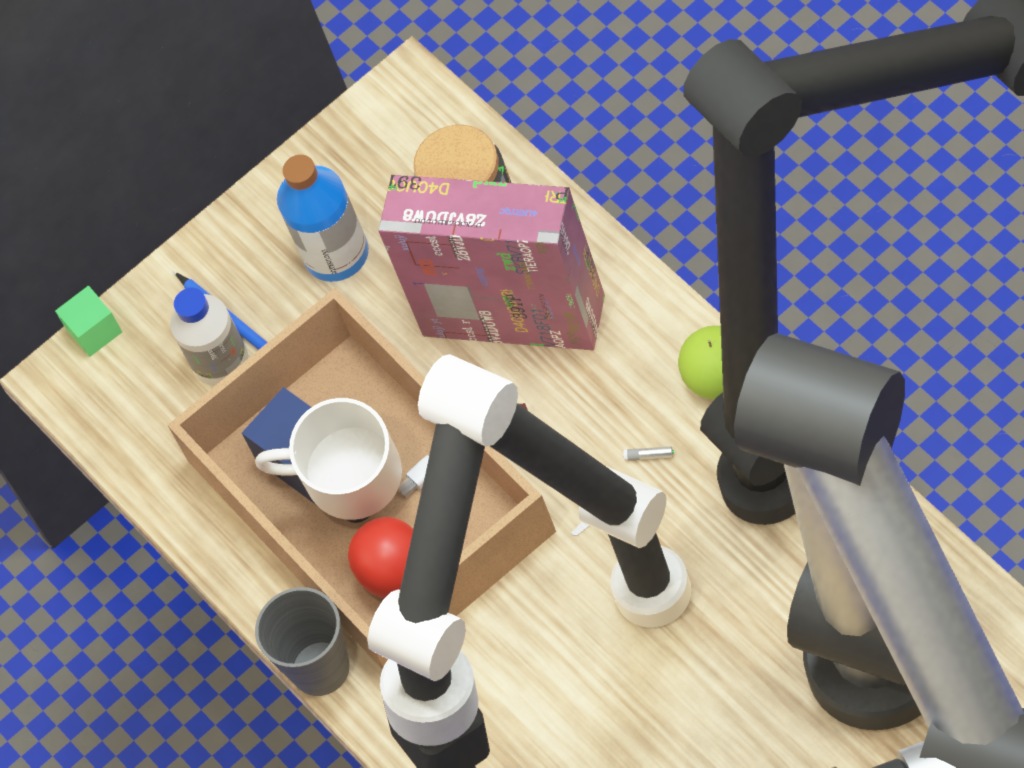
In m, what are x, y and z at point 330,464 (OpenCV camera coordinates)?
(-0.163, 0.072, 3.513)

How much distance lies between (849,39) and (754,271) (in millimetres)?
1441

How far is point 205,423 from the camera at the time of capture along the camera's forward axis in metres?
3.576

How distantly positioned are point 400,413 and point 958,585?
752 mm

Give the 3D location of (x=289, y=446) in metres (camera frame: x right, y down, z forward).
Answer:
(-0.201, 0.057, 3.533)

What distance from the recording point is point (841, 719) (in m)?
3.365

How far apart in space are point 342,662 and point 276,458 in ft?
0.621

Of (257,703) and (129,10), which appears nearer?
(129,10)

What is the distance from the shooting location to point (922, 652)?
117.71 inches

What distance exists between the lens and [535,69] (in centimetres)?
461.4

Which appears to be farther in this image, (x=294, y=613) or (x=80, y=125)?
(x=80, y=125)

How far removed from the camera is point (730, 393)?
10.902ft

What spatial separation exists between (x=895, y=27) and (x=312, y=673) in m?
1.454

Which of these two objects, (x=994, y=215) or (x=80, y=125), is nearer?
(x=80, y=125)

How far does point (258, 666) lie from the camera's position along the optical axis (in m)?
4.313

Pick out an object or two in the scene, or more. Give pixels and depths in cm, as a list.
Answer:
- plug [414, 478]: 354.5 cm
- cube [89, 321]: 366.1 cm

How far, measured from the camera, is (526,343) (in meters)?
3.604

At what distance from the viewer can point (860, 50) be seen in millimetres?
3066
